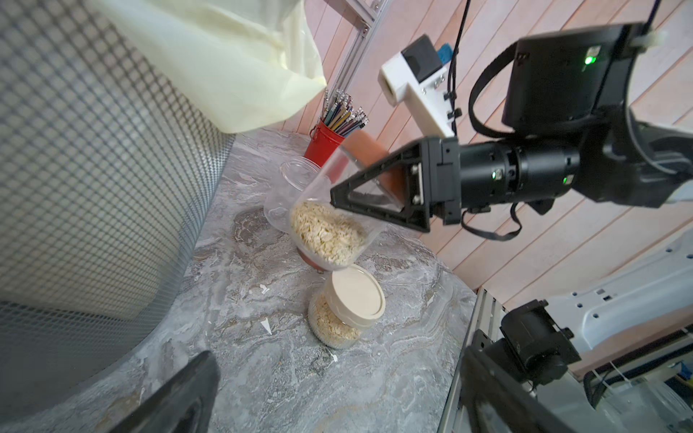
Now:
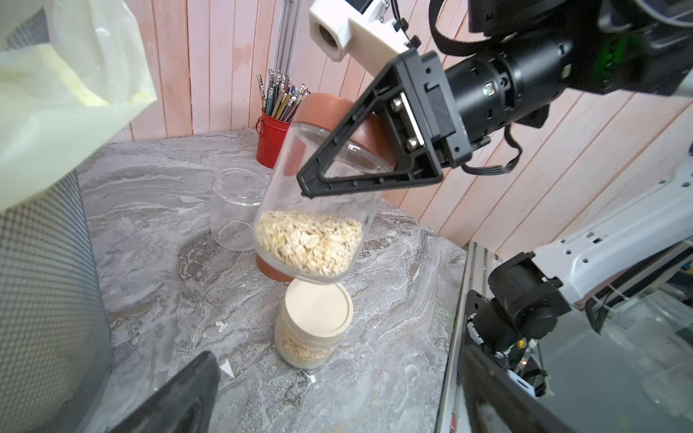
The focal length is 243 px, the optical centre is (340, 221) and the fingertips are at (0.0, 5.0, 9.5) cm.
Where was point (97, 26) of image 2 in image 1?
[302, 27]
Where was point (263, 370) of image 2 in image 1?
[295, 336]
